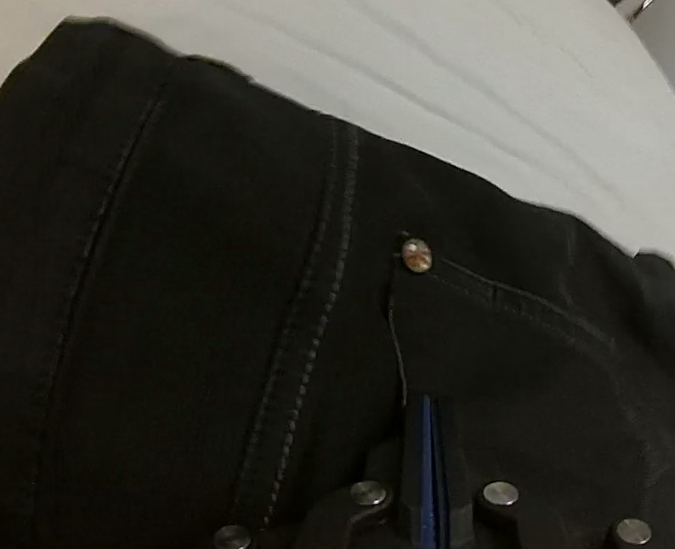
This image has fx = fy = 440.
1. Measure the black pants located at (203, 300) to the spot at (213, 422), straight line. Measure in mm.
Looks like 35mm.
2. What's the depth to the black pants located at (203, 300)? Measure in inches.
Roughly 4.9in from the viewpoint.
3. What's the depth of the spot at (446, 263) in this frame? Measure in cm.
About 15.6cm.
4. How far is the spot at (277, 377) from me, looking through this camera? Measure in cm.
That's 12.0cm.
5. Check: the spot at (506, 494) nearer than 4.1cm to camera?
No
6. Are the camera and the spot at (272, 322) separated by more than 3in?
Yes
